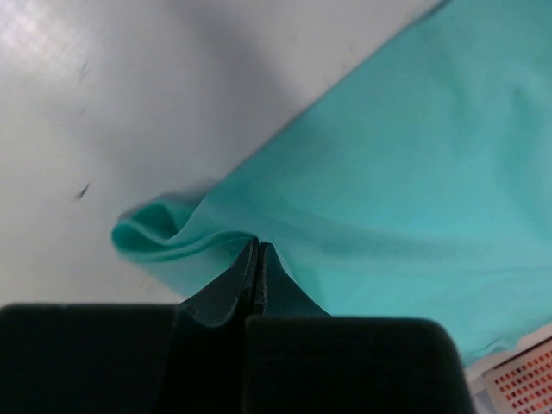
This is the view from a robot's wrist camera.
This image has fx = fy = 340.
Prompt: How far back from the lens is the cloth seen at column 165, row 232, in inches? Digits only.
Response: 7.1

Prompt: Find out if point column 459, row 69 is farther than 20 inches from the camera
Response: No

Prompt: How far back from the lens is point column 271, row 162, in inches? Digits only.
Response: 6.8

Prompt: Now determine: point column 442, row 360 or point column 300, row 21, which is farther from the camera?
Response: point column 300, row 21

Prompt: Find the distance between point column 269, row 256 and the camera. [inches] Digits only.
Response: 4.8

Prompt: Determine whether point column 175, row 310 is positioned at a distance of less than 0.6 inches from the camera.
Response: No

